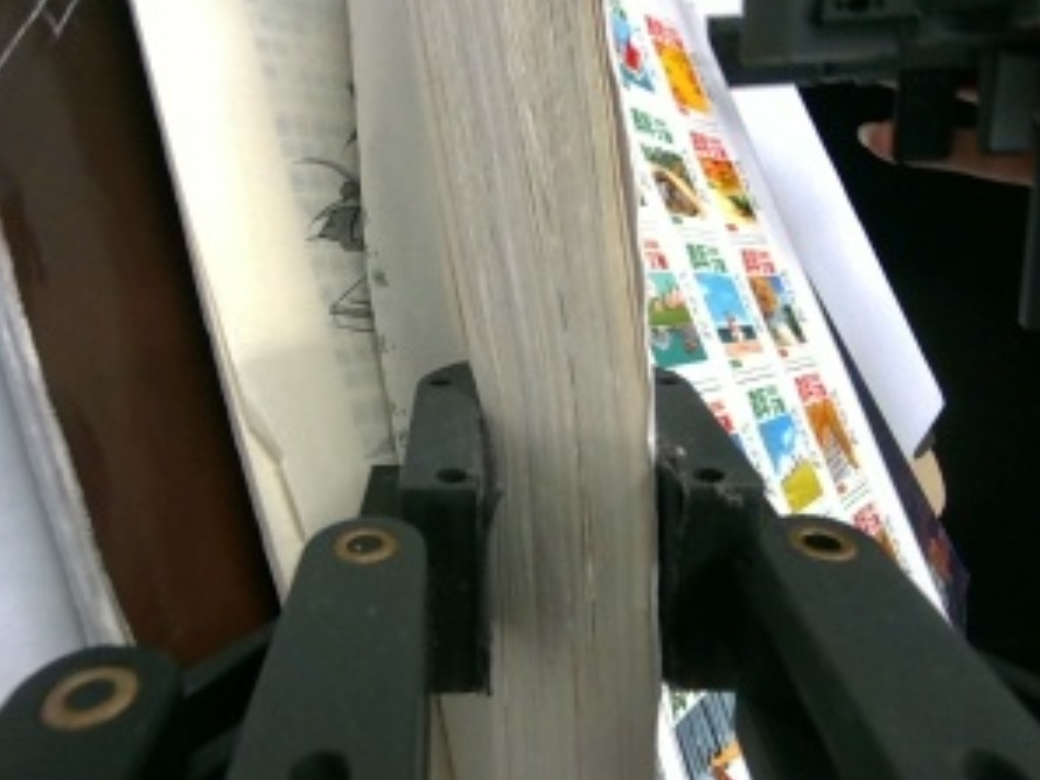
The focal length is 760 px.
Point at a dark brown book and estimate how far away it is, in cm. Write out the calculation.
Pixel: (96, 302)
Edge pixels: (30, 319), (189, 280)
Size in pixels = √((189 - 30)² + (319 - 280)²) = 164 px
Real size ≈ 2.5 cm
Distance = focal length · real size / size in pixels = 760 · 2.5 / 164 = 11.6 cm
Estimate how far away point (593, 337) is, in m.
0.086
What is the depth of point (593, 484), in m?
0.086
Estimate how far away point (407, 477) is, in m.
0.078
